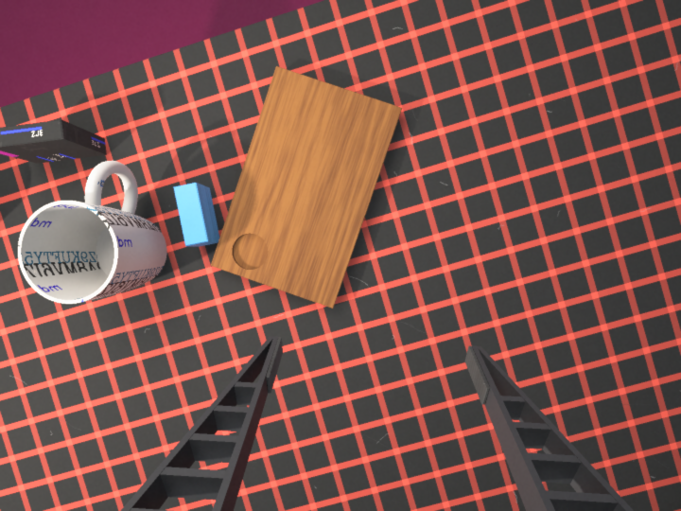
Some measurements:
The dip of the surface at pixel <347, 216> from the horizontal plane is 0°.
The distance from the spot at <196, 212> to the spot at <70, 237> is 11 cm.
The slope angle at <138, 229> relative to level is 87°.
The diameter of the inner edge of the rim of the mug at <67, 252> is 7 cm.
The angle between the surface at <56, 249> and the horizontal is 88°.
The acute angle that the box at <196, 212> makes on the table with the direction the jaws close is 77°.
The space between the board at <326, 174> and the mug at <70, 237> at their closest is 4 cm.
